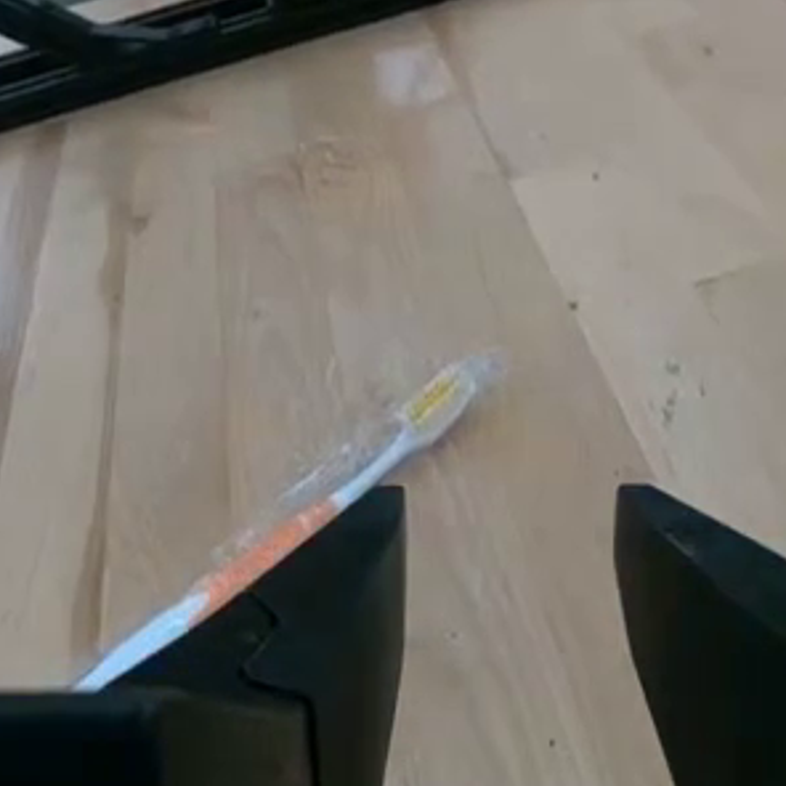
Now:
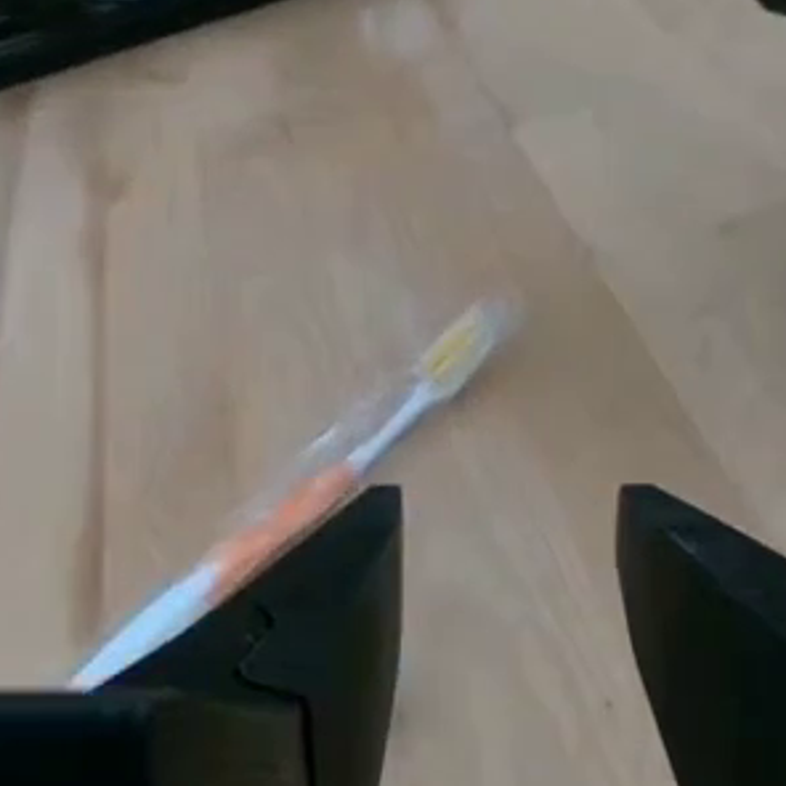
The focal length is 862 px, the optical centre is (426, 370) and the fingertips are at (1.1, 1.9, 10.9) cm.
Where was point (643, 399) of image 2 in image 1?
[612, 454]
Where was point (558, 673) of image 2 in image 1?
[509, 713]
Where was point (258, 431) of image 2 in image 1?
[253, 466]
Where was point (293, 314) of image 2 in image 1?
[292, 354]
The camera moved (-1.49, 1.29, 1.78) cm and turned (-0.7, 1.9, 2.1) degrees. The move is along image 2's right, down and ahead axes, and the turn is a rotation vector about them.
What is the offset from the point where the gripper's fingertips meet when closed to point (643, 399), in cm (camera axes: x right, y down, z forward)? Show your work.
Same point in image 1: (612, 454)
Lens distortion: small
With the camera's turn undone = (612, 454) rotated by (0.7, -1.9, -2.1) degrees = (585, 437)
Disparity in x = 585 - 643 = -58 px
Pixels from centre = 585 - 426 = 159 px
Depth = (focal length * move right - pixels from centre * move ahead) / disparity = (862 * (-1.49) - 159 * 1.78) / (-58) = (-1284.38 - 283.02) / (-58) = -1567.4 / (-58) = 27.0 cm
Right of the camera = (x - centre x) * depth / focal length = (643 - 426) * 27.0 / 862 = 6.8 cm
Down from the camera = (y - centre y) * depth / focal length = (399 - 370) * 27.0 / 862 = 0.9 cm
Offset = (right, down, depth) - fingertips = (6.8, 0.9, 27.0) - (1.1, 1.9, 10.9) = (5.7, -1.0, 16.1) cm
Would the fingertips close on that exact spot? no
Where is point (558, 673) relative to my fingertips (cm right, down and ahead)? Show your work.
Same point in image 1: (509, 713)
Lens distortion: small
With the camera's turn undone = (509, 713) rotated by (0.7, -1.9, -2.1) degrees = (492, 697)
Disparity in x = 492 - 558 = -66 px
Pixels from centre = 492 - 426 = 66 px
Depth = (focal length * move right - pixels from centre * move ahead) / disparity = (862 * (-1.49) - 66 * 1.78) / (-66) = (-1284.38 - 117.48) / (-66) = -1401.86 / (-66) = 21.2 cm
Right of the camera = (x - centre x) * depth / focal length = (558 - 426) * 21.2 / 862 = 3.2 cm
Down from the camera = (y - centre y) * depth / focal length = (673 - 370) * 21.2 / 862 = 7.5 cm
Offset = (right, down, depth) - fingertips = (3.2, 7.5, 21.2) - (1.1, 1.9, 10.9) = (2.1, 5.6, 10.3) cm
Would the fingertips close on that exact spot? no
